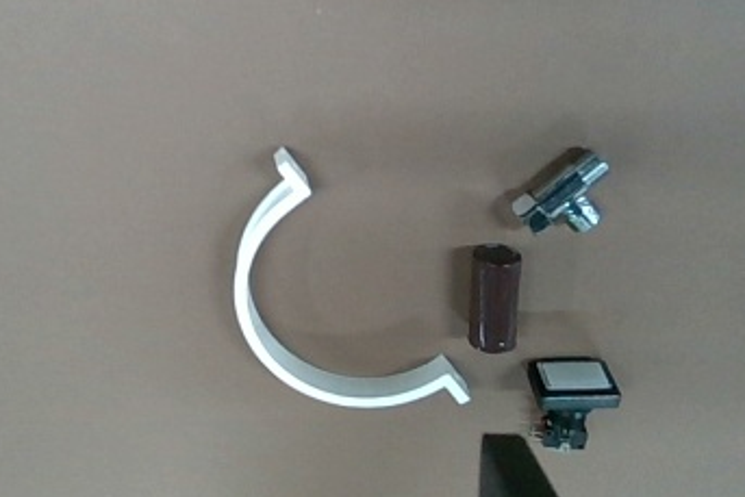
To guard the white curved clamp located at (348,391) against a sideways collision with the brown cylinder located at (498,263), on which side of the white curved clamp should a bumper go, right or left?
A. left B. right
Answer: B
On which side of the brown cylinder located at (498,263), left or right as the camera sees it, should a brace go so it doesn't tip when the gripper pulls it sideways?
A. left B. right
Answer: A
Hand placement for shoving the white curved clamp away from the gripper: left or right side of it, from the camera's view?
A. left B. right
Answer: A
